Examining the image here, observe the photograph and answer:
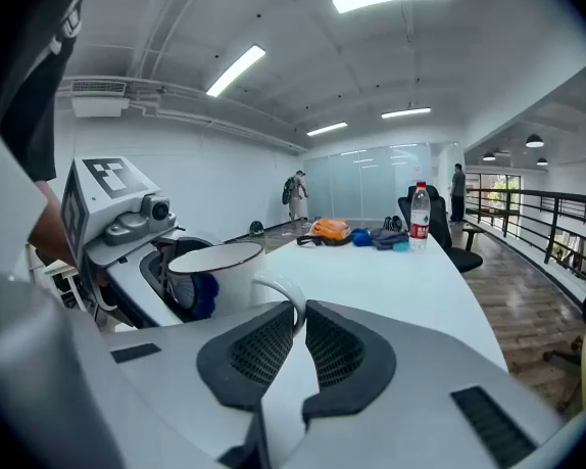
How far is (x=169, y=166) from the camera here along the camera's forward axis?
2528mm

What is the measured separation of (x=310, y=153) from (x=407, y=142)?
334.7cm

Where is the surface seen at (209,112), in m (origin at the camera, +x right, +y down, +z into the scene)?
(-1.860, -2.620, 2.591)

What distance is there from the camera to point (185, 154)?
2.72 meters

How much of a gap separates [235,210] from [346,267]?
3.90m

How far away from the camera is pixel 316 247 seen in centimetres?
61.6

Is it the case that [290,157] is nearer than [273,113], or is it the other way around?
[273,113]

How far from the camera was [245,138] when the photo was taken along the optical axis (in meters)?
3.81

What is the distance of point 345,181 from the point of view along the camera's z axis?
4.80 meters

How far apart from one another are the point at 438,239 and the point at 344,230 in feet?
4.32

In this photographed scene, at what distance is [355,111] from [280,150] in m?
2.86

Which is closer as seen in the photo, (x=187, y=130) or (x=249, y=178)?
(x=187, y=130)

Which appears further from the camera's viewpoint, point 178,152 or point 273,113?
point 273,113

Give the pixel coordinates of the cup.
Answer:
(216, 272)

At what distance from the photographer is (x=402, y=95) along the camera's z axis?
2699 mm

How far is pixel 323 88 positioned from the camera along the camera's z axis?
2947mm

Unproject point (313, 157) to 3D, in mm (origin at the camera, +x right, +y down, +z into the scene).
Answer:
(758, -2828, 5264)

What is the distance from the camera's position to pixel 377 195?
4.36 metres
